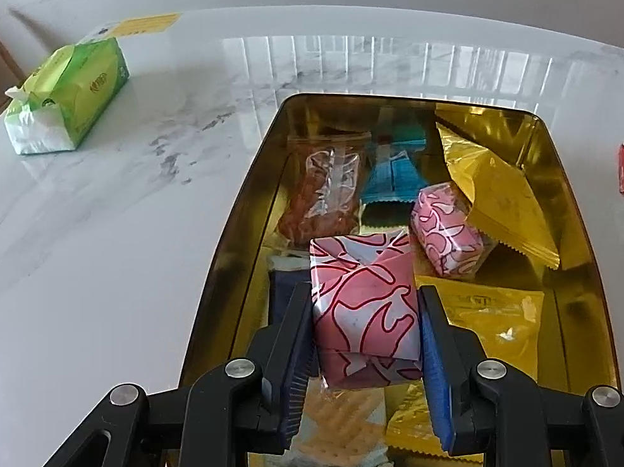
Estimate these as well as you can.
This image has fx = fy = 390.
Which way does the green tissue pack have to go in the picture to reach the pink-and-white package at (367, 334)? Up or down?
down
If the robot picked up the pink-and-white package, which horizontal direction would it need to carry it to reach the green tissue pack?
left
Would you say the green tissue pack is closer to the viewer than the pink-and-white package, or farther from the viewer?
farther
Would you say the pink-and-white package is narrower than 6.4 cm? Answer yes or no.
Yes.
